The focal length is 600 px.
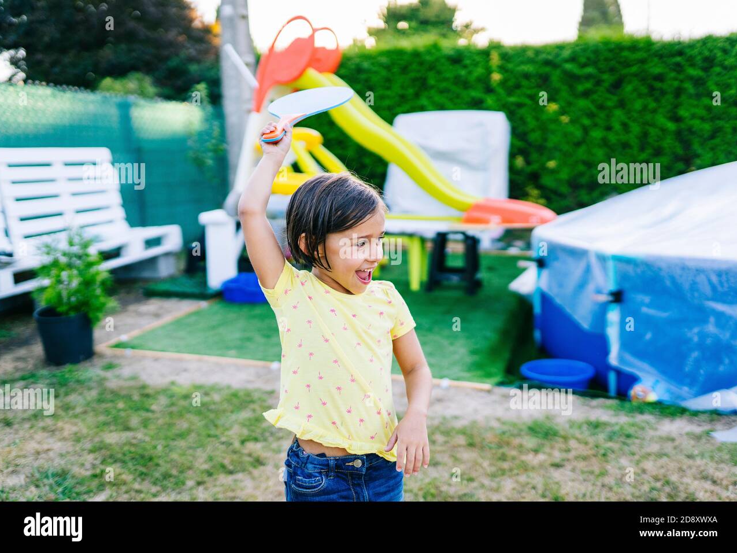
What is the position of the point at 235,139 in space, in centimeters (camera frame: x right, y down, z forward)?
(-166, -171, 750)

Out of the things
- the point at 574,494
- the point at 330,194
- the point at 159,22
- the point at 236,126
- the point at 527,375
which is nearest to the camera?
the point at 330,194

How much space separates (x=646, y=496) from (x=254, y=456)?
1819mm

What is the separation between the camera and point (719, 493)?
102 inches

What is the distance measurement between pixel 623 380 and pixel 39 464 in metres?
3.50

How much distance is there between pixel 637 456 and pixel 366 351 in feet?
7.05

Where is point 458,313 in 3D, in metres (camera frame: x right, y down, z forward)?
(0.88, 0.36, 5.85)

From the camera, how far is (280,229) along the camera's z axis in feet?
5.43

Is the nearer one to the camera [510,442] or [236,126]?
[510,442]

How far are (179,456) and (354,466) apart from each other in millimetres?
1918

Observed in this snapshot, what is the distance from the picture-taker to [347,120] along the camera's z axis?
6.09 meters

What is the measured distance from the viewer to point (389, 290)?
1.52 metres

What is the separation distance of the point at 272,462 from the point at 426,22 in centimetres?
2624

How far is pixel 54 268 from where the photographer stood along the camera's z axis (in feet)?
14.4

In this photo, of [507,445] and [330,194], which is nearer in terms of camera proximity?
[330,194]

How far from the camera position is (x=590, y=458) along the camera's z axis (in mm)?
2957

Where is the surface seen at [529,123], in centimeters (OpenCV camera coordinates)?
(262, -249, 979)

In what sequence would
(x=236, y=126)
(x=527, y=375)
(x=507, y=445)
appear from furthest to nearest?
(x=236, y=126), (x=527, y=375), (x=507, y=445)

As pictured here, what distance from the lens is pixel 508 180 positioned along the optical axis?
33.3 ft

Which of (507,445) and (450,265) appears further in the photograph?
(450,265)

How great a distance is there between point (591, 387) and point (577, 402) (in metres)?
0.79

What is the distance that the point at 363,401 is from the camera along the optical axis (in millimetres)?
1404

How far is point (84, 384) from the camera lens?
157 inches
